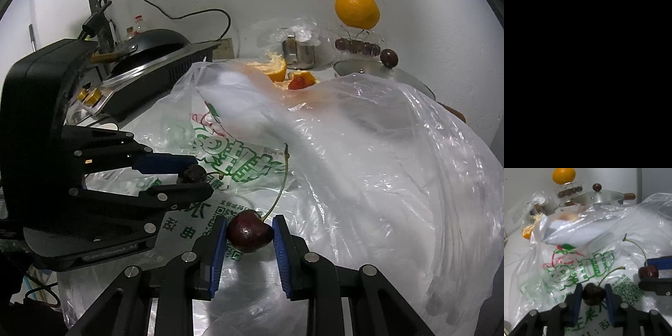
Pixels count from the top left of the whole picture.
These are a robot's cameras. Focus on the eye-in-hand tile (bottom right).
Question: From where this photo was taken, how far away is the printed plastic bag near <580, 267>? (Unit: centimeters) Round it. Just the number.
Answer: 17

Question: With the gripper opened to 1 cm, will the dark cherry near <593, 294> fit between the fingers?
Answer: No.

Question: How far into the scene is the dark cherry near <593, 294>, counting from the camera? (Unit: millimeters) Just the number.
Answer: 107

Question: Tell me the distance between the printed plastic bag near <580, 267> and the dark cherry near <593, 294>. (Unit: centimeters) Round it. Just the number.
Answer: 7

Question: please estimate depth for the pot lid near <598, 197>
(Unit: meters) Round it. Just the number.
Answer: 0.26

